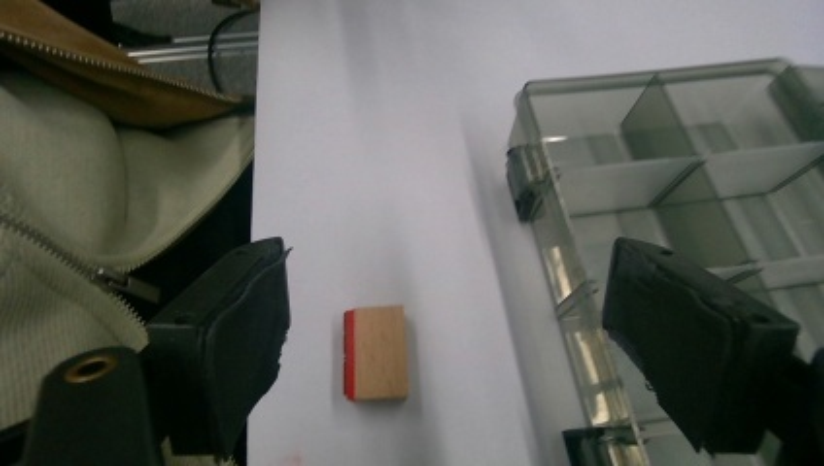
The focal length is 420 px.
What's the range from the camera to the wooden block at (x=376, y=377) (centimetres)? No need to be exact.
approx. 16 centimetres
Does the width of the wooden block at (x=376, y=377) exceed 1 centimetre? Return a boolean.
true
